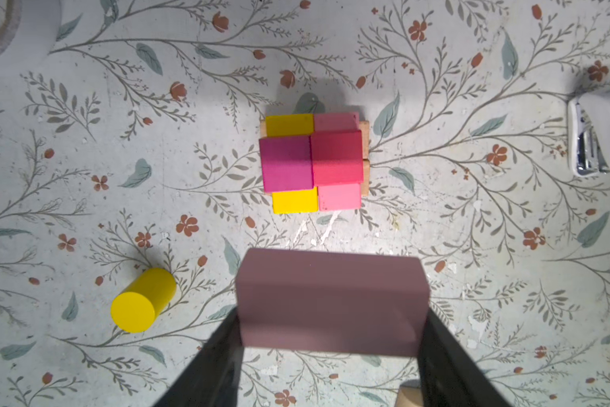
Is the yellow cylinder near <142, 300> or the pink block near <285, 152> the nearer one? the pink block
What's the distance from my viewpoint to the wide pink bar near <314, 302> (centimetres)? 8.3 cm
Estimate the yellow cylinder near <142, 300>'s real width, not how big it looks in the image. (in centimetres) 2.8 cm
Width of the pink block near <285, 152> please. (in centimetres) 2.9 cm
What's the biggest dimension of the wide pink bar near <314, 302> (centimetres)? 5.9 cm
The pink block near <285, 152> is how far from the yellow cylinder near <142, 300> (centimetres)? 14.4 cm
